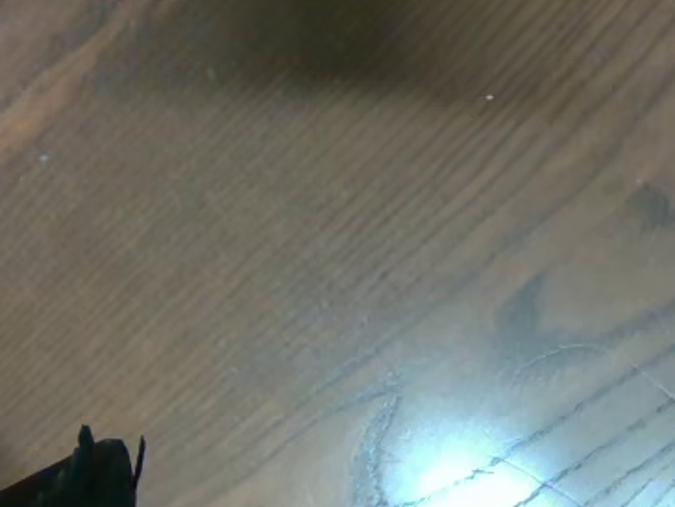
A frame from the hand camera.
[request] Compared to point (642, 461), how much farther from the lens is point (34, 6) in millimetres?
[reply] 37 millimetres
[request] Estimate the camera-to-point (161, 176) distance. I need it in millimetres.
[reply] 264 millimetres
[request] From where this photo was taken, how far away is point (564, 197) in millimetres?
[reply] 231 millimetres
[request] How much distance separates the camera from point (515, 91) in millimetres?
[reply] 232 millimetres
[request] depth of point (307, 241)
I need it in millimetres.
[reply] 253 millimetres
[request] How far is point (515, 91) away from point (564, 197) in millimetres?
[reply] 46 millimetres
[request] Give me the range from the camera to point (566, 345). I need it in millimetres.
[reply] 235 millimetres
